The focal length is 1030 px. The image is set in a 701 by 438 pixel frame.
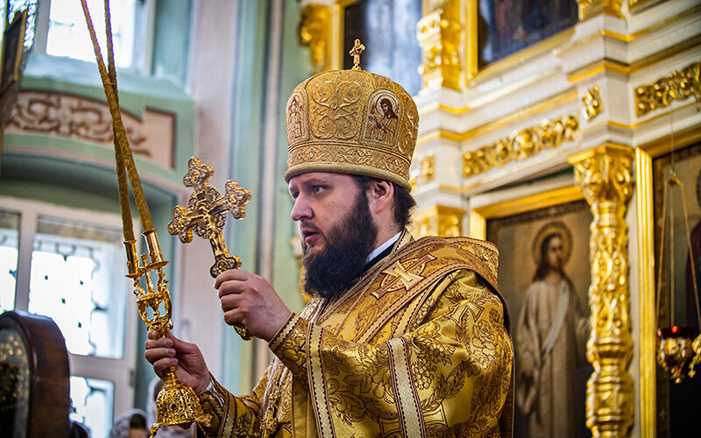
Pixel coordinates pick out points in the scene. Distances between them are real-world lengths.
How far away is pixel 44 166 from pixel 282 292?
2.45 meters

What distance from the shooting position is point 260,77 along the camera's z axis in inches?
396

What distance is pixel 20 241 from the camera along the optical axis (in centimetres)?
912

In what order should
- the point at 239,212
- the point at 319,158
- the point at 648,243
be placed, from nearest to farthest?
the point at 239,212
the point at 319,158
the point at 648,243

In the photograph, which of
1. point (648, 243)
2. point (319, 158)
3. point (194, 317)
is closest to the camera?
point (319, 158)

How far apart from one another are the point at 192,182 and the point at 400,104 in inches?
40.6

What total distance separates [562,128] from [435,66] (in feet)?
5.17

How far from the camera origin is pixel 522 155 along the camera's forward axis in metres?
7.85

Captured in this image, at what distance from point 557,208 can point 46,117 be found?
15.1 ft

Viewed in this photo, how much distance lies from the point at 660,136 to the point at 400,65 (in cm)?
320

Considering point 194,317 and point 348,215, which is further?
point 194,317

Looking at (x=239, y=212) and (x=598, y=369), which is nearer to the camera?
(x=239, y=212)

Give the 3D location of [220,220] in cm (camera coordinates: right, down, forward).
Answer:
(-38, 0, 304)

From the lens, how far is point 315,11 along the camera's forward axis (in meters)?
10.3

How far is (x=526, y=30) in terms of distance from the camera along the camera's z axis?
8.09 m

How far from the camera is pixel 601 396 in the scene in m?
6.66

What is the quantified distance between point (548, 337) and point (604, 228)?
3.10 ft

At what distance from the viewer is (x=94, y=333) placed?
9.39 meters

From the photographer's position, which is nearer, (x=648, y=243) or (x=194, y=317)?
(x=648, y=243)

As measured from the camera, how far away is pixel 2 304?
827 cm

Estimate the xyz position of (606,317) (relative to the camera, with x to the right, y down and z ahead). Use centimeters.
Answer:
(170, 65, 683)

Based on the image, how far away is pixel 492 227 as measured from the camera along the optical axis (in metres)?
8.19

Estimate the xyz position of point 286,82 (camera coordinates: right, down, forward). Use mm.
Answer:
(-636, -1346, 10188)
